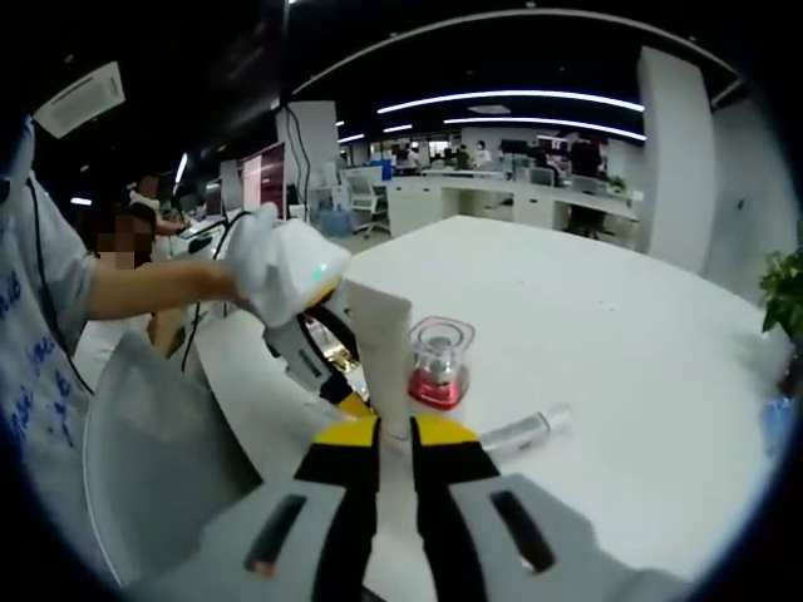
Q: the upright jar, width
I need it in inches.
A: roughly 1.3 inches
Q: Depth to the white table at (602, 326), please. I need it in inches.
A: roughly 15.0 inches
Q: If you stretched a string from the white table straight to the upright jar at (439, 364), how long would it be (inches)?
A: roughly 16.4 inches
